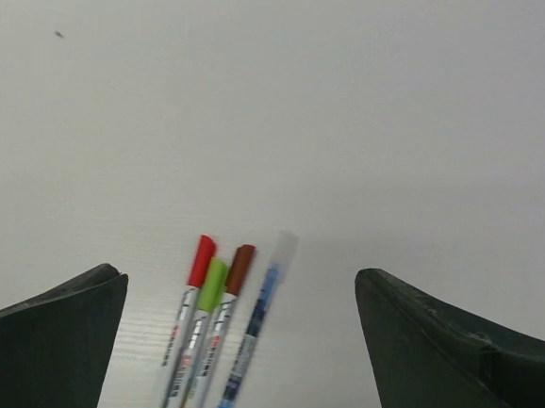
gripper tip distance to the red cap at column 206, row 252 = 173 mm
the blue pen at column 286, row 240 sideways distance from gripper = right 35 mm
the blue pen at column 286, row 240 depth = 332 mm
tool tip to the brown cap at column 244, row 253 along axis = 106 mm
